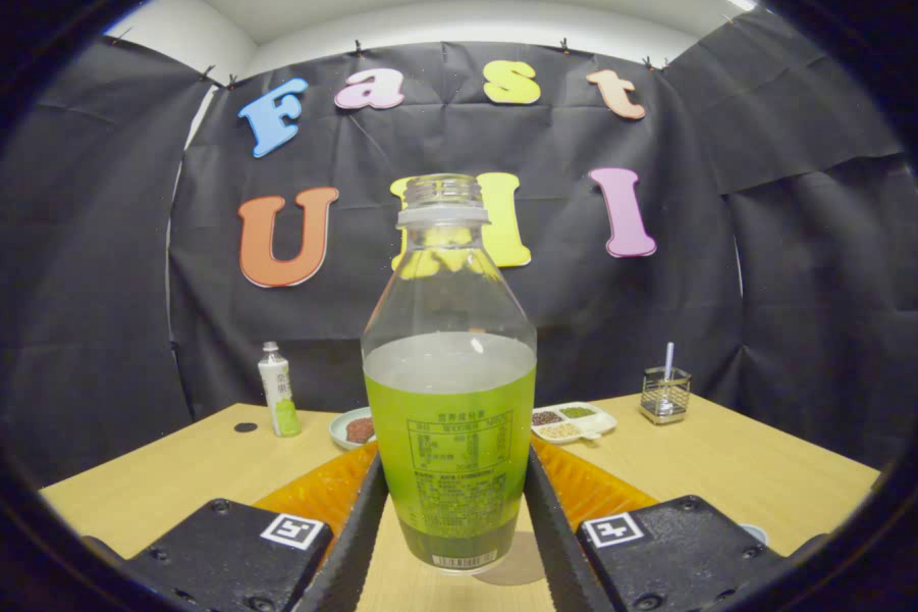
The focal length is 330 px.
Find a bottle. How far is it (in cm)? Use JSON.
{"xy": [451, 332], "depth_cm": 10.0}
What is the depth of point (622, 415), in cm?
53.3
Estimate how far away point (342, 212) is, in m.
0.791
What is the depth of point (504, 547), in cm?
11.5
